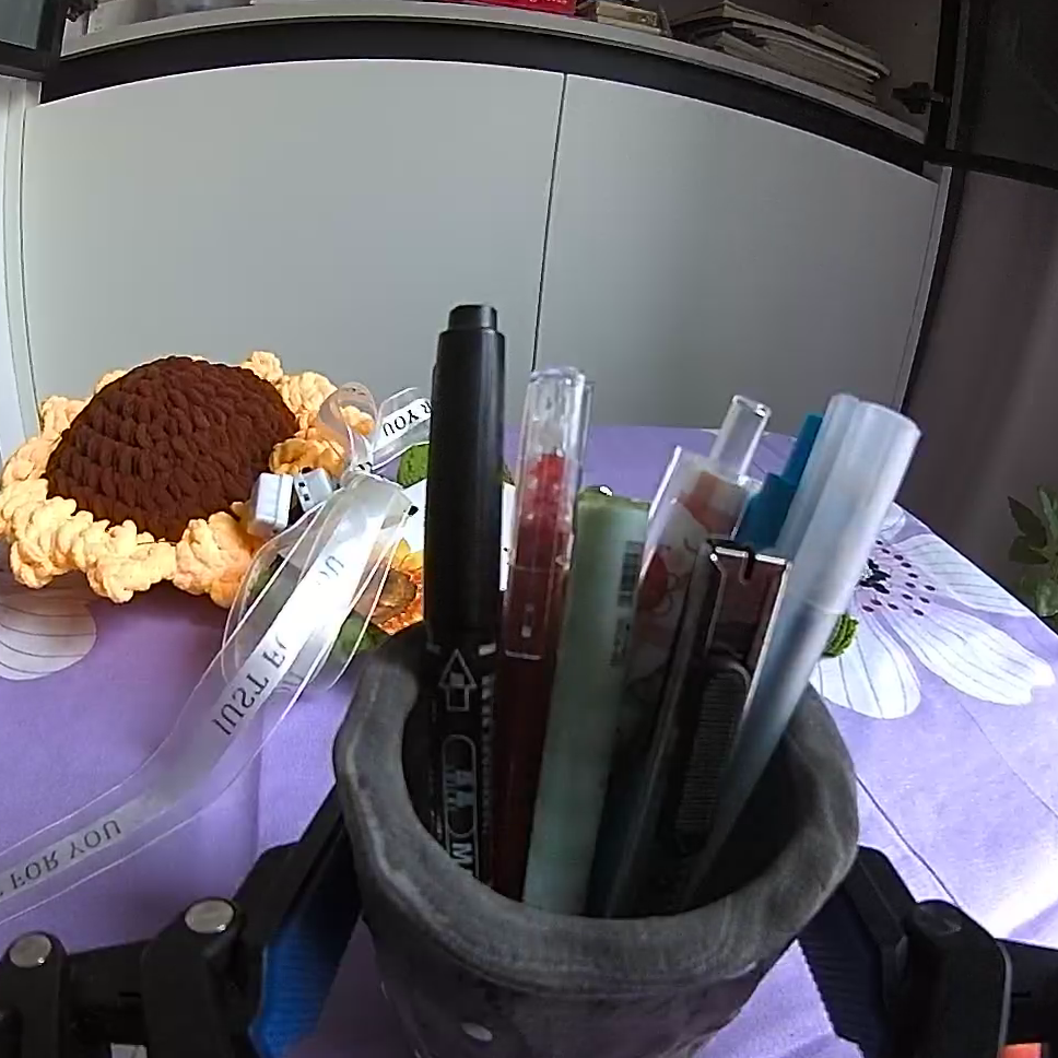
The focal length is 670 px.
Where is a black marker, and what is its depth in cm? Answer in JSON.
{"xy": [465, 598], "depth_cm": 9.0}
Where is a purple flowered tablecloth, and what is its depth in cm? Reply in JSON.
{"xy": [33, 729], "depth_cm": 17.9}
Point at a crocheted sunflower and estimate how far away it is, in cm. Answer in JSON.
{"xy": [164, 467], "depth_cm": 23.3}
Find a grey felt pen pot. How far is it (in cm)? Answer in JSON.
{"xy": [601, 948], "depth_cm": 6.3}
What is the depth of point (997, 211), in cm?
65.1
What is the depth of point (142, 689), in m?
0.208
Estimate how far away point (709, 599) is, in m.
0.079
